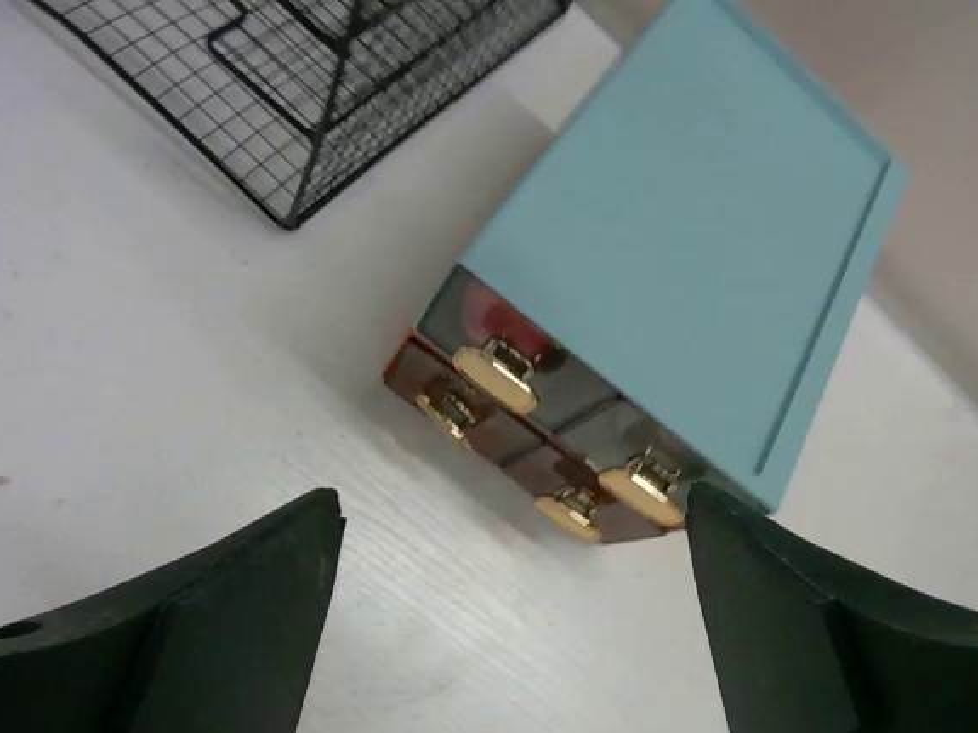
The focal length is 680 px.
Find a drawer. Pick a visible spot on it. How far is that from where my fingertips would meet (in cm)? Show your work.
Where the fingertips would meet: at (513, 500), depth ≈ 14.9 cm
Drawer: at (422, 378), depth ≈ 33.2 cm
Ahead = object depth - fingertip depth = 33.2 - 14.9 = 18.3 cm
Right of the fingertips ≈ -5.1 cm
Down from the fingertips ≈ -3.6 cm
Straight-line distance = √(ahead² + right² + down²) = √(18.3² + (-5.1)² + (-3.6)²) = 19.3 cm
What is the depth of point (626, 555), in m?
0.404
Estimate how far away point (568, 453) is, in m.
0.319
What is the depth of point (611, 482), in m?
0.287
